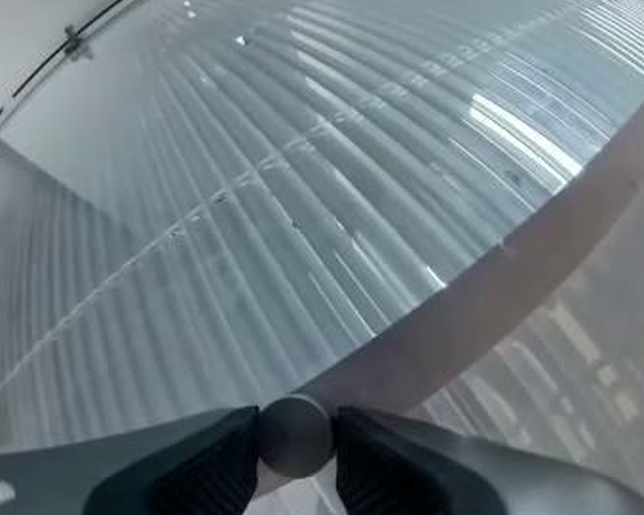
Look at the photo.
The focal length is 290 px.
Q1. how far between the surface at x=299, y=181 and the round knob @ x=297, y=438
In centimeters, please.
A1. 15.8 cm

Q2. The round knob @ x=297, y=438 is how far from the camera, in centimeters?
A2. 9.6 cm

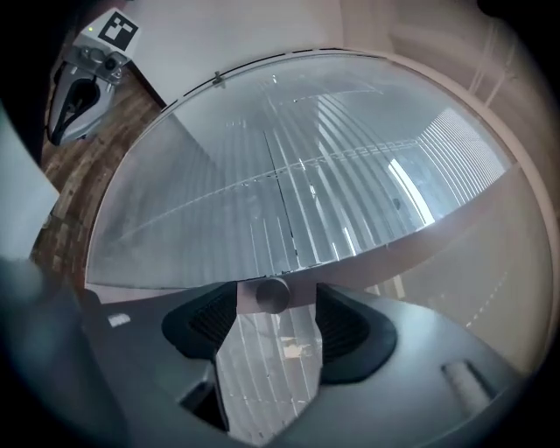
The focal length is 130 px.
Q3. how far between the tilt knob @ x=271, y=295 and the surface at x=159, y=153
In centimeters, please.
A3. 59.0 cm

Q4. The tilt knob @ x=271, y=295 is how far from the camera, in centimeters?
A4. 10.5 cm

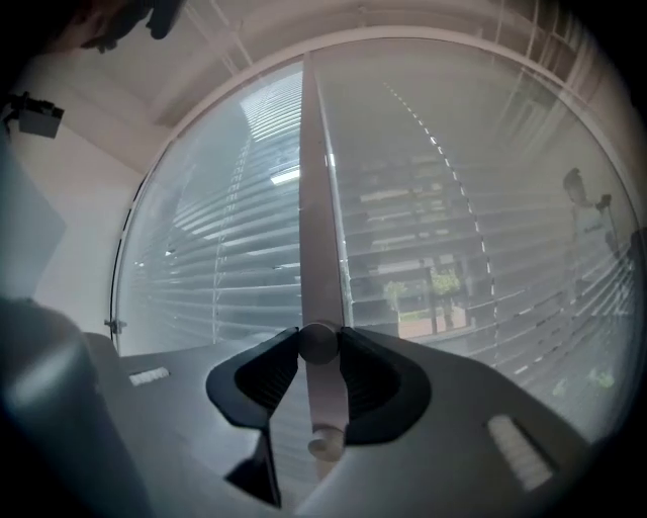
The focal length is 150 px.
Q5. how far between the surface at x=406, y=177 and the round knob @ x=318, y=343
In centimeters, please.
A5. 18.3 cm

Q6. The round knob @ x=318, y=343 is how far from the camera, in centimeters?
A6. 10.0 cm

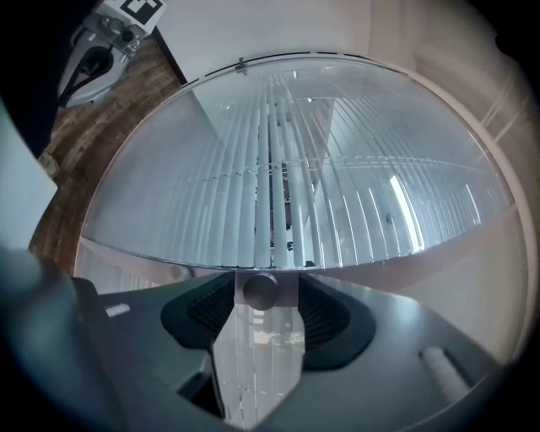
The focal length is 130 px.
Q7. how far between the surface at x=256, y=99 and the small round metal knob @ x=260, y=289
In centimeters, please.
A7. 46.2 cm

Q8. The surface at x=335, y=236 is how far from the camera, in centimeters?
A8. 13.9 cm

